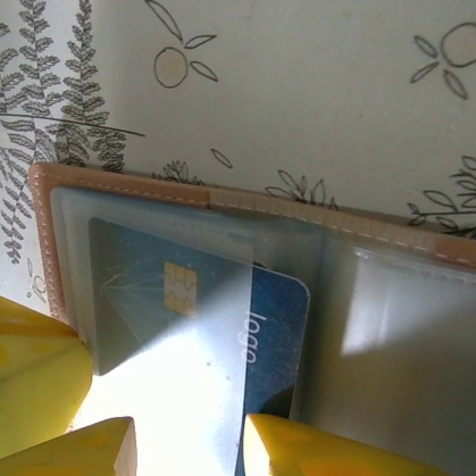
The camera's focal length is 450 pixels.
**Question:** Measure the gap from the fingertips to the wallet seen at column 424, row 364.
a. 2.8cm
b. 4.7cm
**Answer:** b

